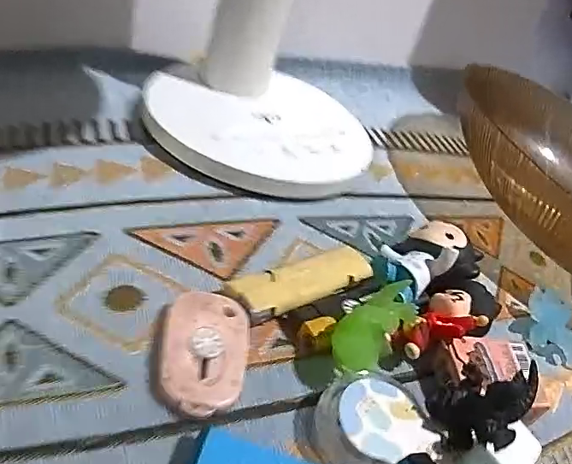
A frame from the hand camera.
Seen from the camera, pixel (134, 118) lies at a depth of 33.6 centimeters.
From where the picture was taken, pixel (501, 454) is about 18.6 centimeters away.
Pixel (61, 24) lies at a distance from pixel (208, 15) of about 11.5 centimeters.
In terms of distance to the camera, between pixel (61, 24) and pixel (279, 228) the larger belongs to pixel (61, 24).
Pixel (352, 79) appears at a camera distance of 48.2 centimeters.
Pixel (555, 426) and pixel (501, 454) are 8.7 centimeters apart.
